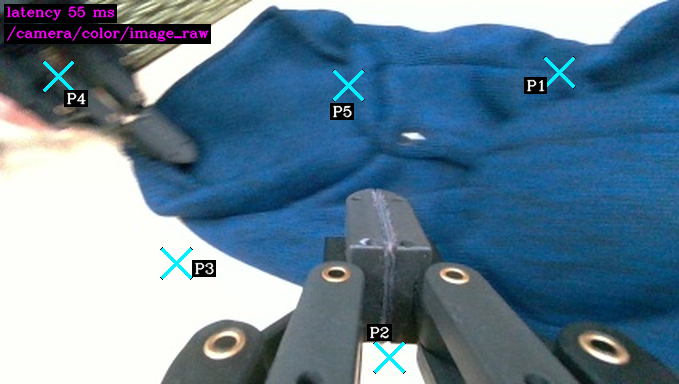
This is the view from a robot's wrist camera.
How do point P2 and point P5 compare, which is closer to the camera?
Point P2
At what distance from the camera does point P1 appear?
0.186 m
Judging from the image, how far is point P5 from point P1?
0.119 m
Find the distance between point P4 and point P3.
0.114 m
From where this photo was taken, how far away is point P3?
0.195 m
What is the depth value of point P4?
0.177 m
